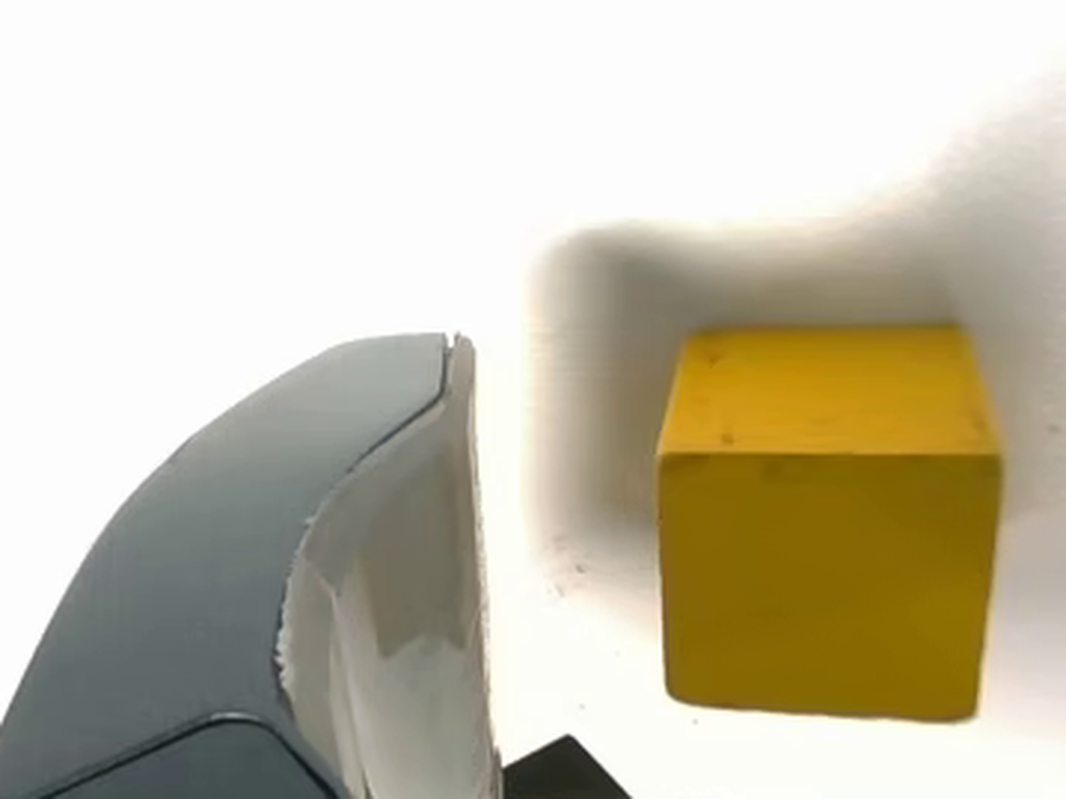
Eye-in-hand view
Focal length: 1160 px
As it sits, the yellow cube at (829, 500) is 4 centimetres tall.
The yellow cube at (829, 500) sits 14 centimetres from the camera.
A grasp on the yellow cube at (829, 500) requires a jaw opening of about 4 centimetres.
